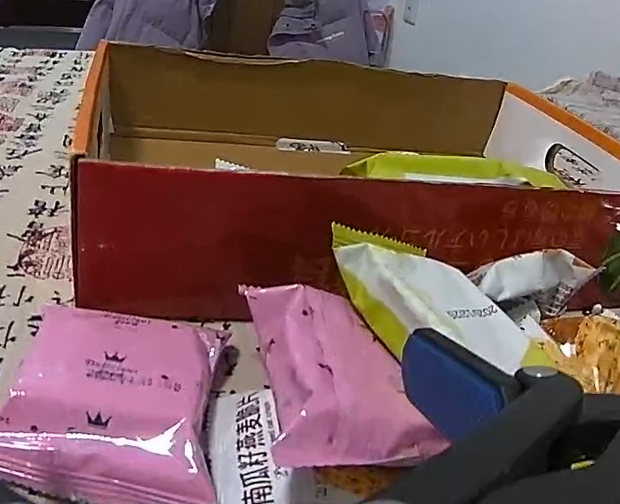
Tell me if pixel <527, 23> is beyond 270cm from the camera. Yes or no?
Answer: no
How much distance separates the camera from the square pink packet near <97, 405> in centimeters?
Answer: 18.1cm
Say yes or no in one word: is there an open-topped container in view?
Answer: Yes
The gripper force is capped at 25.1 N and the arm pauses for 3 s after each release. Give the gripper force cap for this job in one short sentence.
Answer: The gripper force is capped at 25.1 N.
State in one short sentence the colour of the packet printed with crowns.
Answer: The packet printed with crowns is pink.
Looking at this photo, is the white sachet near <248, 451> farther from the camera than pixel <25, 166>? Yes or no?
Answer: no
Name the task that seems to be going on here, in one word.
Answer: Packing
